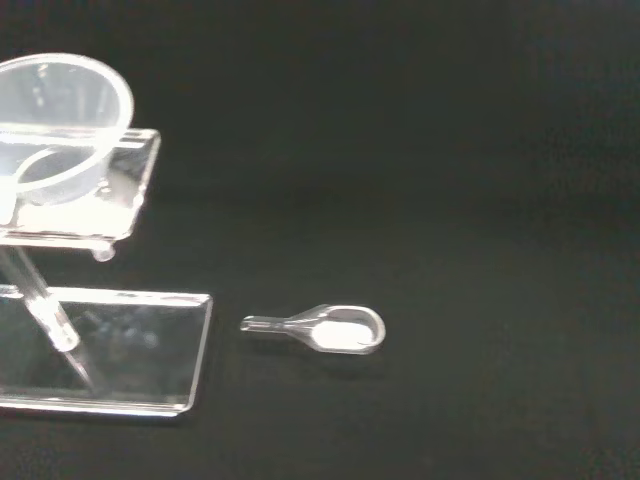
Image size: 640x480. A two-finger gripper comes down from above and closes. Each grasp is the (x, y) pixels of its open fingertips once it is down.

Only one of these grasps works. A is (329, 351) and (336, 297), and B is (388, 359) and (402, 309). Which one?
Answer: A

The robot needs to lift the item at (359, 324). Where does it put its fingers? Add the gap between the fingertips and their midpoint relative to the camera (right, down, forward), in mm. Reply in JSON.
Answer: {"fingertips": [[320, 356], [334, 297]], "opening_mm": 53, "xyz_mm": [4, 64, 464]}

